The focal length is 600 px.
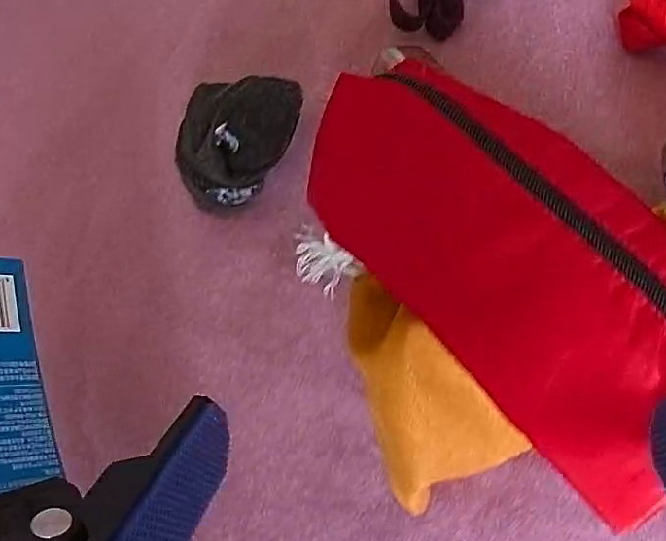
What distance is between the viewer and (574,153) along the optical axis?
201 mm

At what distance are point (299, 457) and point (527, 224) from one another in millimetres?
142

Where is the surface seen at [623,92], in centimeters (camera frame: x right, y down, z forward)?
(13.5, -8.4, 24.7)

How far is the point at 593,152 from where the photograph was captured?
0.803 feet

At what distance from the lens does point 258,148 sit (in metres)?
0.267

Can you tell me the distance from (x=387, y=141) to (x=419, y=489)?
0.125 m

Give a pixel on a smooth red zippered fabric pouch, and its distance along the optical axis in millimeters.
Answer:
(497,287), 170 millimeters

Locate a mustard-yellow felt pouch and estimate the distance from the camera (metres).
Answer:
(429, 414), 0.192 metres

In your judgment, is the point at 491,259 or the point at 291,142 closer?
the point at 491,259

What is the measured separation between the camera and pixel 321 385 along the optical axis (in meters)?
0.259

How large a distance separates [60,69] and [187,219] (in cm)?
19.7

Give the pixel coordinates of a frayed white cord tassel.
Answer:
(322, 263)

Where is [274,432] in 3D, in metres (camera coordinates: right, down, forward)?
(-0.027, 0.072, 0.258)

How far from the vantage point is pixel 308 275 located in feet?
0.763

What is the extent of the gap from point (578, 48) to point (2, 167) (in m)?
0.387

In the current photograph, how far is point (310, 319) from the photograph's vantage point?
0.887 feet

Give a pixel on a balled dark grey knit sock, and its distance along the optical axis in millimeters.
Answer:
(234, 147), 272 millimeters

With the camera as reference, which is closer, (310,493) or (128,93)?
(310,493)

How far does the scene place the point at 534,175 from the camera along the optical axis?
18.9cm

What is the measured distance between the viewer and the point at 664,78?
0.793 feet

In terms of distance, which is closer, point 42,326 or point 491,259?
point 491,259
